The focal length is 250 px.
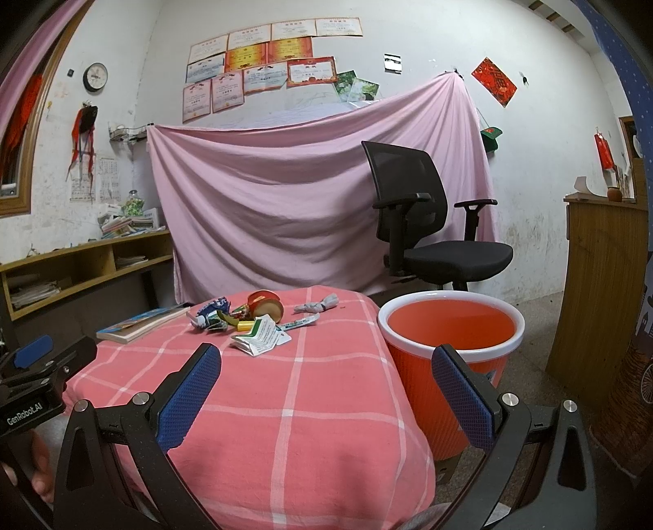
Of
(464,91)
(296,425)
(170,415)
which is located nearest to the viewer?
(170,415)

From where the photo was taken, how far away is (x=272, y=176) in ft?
3.89

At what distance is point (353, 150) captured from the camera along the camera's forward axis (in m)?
1.15

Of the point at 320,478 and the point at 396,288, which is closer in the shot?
the point at 320,478

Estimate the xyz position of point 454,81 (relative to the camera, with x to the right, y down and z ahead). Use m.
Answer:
(0.795, -1.165, 1.037)

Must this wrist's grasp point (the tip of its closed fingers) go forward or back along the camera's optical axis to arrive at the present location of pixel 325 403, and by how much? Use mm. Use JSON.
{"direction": "forward", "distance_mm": 80}

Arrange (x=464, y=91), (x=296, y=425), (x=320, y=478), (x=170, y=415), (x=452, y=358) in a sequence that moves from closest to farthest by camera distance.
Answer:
(x=170, y=415), (x=452, y=358), (x=320, y=478), (x=296, y=425), (x=464, y=91)

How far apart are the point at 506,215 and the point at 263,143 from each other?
150.0 cm

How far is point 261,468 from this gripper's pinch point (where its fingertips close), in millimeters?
114

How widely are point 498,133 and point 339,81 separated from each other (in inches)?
38.48

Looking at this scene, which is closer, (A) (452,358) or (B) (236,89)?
(A) (452,358)

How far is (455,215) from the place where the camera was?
1.19m

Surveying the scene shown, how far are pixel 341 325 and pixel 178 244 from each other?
1120mm

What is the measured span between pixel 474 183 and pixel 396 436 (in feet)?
4.72

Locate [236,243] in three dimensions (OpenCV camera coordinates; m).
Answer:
(-0.439, -0.146, 1.201)

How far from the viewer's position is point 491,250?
0.81 meters

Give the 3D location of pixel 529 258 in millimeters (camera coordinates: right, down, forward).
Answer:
(1425, -94, 1310)

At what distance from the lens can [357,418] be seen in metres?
0.19

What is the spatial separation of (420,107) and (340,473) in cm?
153.7

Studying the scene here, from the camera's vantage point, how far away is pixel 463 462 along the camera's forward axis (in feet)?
1.66

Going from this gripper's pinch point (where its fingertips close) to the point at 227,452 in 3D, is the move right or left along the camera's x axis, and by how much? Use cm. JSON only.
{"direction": "left", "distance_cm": 7.6}

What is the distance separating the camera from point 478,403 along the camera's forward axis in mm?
62

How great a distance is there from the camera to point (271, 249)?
1.23 metres

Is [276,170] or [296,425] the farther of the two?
[276,170]

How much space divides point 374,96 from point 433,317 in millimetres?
1236

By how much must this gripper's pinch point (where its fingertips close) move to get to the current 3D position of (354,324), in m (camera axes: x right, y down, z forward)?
(0.045, 0.043, 0.247)

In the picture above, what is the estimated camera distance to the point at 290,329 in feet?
1.23
